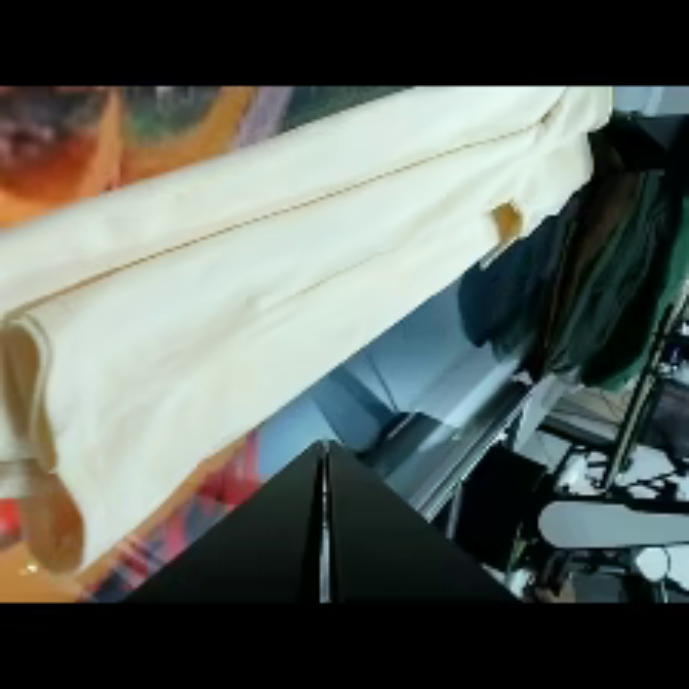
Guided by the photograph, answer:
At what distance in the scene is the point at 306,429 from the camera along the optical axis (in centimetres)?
52.9

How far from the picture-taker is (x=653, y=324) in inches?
36.18

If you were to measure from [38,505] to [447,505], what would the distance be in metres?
0.583

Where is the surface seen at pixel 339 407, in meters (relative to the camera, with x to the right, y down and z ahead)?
(0.014, 0.039, 0.564)

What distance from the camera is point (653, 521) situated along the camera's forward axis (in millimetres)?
791

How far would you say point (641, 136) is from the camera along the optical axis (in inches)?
33.11

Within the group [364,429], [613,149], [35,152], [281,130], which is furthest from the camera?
[613,149]

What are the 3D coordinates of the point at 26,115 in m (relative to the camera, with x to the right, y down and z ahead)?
(-0.102, -0.083, 0.255)

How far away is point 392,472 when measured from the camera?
0.680m

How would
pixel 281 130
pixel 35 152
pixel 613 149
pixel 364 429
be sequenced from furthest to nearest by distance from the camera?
1. pixel 613 149
2. pixel 364 429
3. pixel 281 130
4. pixel 35 152

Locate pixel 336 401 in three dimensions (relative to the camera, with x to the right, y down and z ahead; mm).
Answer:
(12, 34, 554)

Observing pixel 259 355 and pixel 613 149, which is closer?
pixel 259 355

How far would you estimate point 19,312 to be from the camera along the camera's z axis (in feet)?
0.905

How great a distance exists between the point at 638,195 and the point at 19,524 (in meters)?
0.794

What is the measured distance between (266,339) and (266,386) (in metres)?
0.032

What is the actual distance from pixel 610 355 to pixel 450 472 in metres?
0.290

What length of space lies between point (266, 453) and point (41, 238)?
10.09 inches

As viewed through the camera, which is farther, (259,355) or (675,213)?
(675,213)

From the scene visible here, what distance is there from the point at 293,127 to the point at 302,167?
0.027 meters

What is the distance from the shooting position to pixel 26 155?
261 mm

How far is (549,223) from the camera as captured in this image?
2.738ft

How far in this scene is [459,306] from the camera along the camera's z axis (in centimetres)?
69.9
